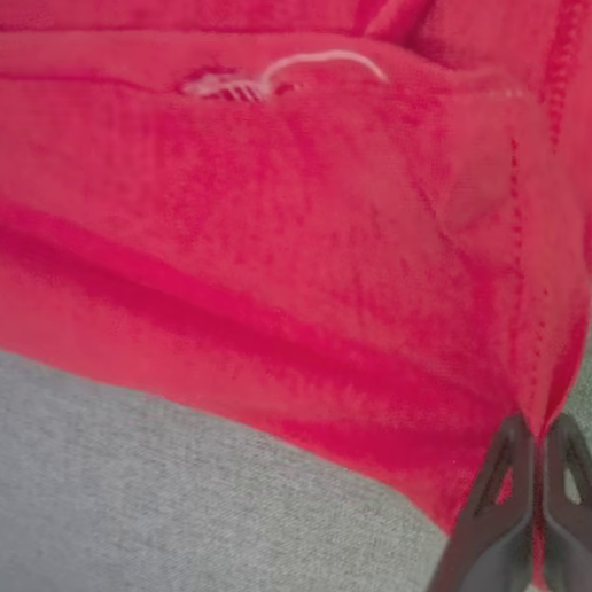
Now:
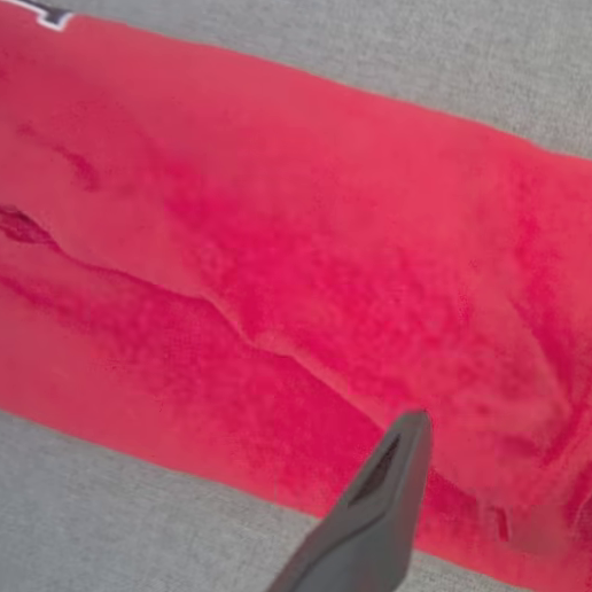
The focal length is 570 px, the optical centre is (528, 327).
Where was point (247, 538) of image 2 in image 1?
[65, 414]
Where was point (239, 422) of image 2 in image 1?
[5, 267]
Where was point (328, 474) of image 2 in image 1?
[130, 332]
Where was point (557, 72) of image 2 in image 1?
out of view
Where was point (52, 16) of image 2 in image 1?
out of view
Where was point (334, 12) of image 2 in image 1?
out of view
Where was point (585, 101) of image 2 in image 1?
out of view
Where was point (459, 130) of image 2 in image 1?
out of view
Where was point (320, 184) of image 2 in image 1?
out of view
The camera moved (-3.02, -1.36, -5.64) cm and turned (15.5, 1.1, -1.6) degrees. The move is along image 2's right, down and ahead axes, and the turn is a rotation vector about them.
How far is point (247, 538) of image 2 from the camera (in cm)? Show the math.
Match in image 1: (65, 414)
Lens distortion: too large to triangulate
Estimated depth ≈ 18.7 cm
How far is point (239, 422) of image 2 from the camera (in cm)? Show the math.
Match in image 1: (5, 267)
Lens distortion: too large to triangulate
Estimated depth ≈ 18.0 cm
